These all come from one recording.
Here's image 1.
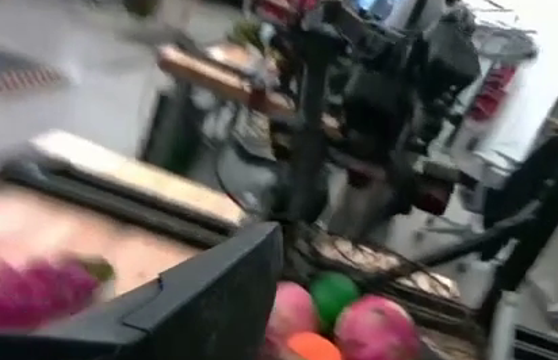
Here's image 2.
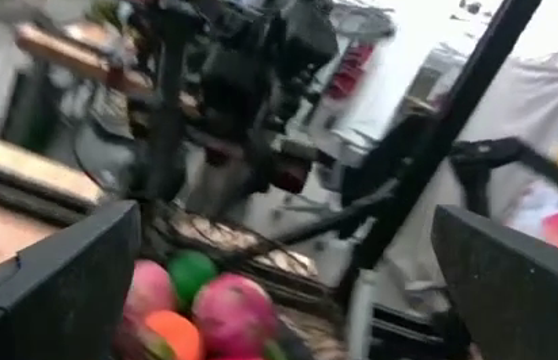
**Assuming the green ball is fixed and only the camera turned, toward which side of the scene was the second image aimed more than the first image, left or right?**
right

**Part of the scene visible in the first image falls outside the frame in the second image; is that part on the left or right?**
left

